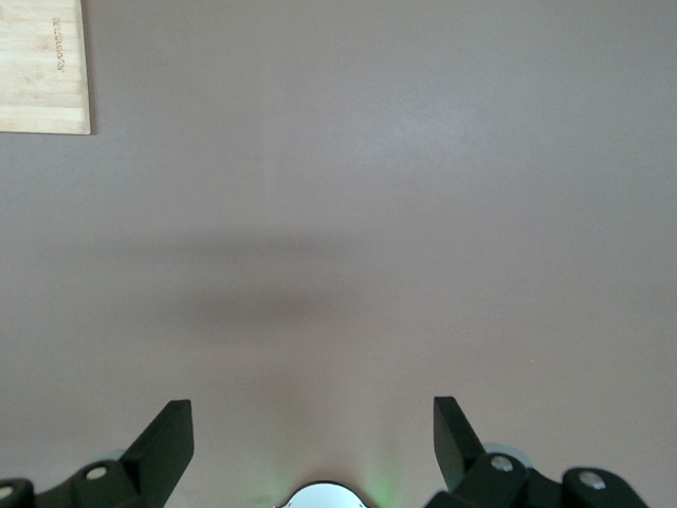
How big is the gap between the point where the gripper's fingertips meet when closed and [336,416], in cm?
55.9

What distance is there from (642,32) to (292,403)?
754mm

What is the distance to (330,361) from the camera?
66.4 centimetres

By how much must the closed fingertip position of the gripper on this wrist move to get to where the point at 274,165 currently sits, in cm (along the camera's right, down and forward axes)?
(-8.8, -19.4, 44.6)

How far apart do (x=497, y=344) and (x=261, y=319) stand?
0.378m

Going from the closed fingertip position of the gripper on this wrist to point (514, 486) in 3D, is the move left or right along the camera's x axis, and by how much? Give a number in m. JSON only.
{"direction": "right", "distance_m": 0.052}

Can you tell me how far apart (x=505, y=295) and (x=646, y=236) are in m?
0.227

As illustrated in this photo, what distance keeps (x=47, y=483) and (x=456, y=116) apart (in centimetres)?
92.7

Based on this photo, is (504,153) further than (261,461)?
No

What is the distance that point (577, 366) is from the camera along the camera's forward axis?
2.143 ft

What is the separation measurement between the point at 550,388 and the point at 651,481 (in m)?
0.245

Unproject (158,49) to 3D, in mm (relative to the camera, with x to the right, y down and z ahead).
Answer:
(-264, -297, 585)

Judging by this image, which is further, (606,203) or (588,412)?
(588,412)

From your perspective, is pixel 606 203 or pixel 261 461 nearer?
pixel 606 203

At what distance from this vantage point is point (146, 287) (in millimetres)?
650

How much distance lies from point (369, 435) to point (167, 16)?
0.716 m

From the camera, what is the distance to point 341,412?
2.232 feet

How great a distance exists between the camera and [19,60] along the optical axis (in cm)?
58.9

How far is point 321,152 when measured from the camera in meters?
0.604

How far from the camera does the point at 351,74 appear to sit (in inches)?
22.95

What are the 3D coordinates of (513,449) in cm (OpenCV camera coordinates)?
(29.0, 32.6, 68.3)

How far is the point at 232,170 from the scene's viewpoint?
613 mm

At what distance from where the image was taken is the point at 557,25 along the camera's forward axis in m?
0.563

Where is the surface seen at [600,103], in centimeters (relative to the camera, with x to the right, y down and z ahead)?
(37.0, -21.8, 57.9)

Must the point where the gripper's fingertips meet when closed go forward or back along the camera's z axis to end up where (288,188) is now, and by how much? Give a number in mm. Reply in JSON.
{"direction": "forward", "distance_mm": 451}
